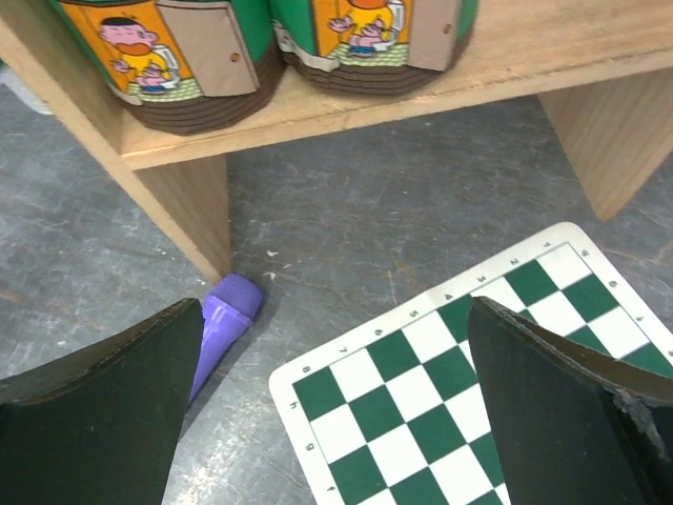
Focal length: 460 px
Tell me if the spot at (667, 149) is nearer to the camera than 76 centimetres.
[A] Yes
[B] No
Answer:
[A] Yes
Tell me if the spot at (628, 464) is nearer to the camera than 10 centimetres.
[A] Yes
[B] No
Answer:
[A] Yes
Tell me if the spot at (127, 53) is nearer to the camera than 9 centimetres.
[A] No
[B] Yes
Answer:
[A] No
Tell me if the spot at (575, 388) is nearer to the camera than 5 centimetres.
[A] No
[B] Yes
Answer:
[A] No
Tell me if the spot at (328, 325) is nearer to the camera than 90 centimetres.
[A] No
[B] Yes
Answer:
[B] Yes
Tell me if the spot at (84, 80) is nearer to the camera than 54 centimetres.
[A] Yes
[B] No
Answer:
[A] Yes
